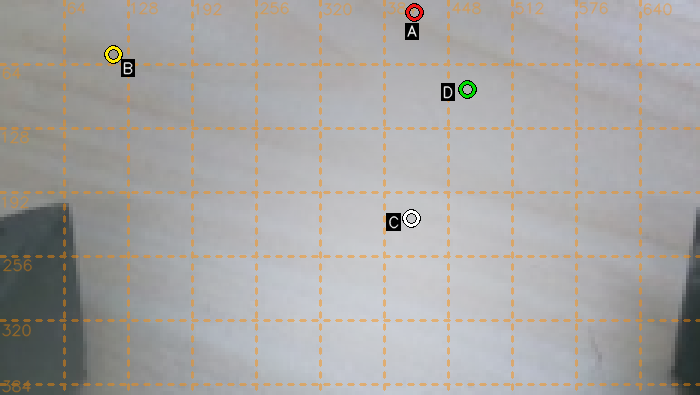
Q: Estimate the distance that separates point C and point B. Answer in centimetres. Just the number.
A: 6.7
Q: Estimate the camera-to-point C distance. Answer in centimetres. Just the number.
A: 13.1
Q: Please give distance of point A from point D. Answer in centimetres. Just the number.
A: 2.0
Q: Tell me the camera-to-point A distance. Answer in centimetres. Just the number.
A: 15.0
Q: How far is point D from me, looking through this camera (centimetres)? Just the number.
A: 14.2
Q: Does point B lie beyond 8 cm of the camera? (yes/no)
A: Yes
